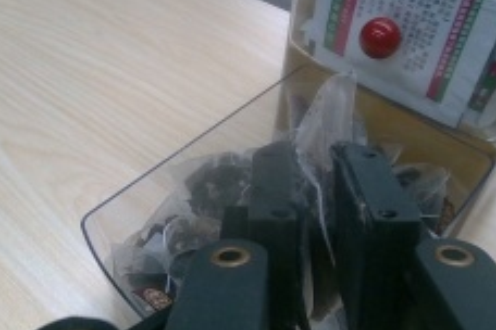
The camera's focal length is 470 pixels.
Looking at the red knob, how wide is it?
1.7 centimetres
